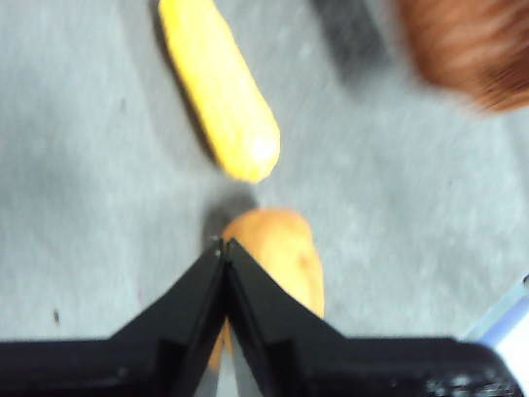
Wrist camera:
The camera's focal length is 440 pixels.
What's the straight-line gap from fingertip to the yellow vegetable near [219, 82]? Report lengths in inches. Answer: 6.1 inches
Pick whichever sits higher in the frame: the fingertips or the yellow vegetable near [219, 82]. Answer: the yellow vegetable near [219, 82]
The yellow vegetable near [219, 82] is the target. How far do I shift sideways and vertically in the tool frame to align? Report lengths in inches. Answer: left: 0.1 inches / up: 1.0 inches
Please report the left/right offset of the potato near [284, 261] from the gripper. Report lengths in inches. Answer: right: 1.2 inches
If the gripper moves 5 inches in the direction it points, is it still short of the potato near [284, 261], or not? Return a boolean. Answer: false
